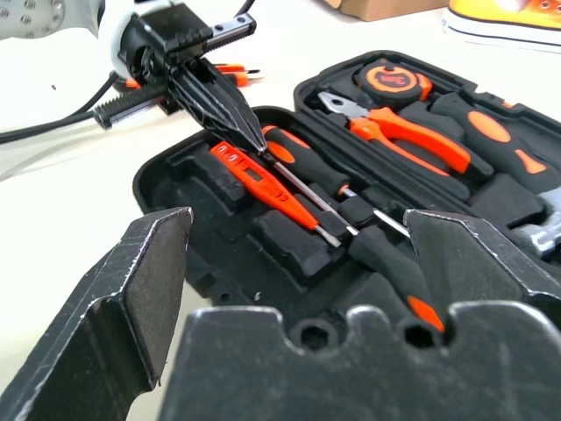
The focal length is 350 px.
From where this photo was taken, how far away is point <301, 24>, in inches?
The depth of point <301, 24> is 17 in.
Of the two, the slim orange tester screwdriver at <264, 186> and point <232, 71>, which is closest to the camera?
Of the slim orange tester screwdriver at <264, 186> and point <232, 71>, the one in front from the camera's view is the slim orange tester screwdriver at <264, 186>.
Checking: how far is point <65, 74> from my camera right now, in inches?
Point <65, 74> appears at a camera distance of 15 in.
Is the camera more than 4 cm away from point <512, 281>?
yes
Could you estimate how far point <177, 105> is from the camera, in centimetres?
In this image, the depth of point <177, 105> is roughly 23 cm.
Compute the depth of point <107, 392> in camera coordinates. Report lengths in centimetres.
Point <107, 392> is at a depth of 6 cm.
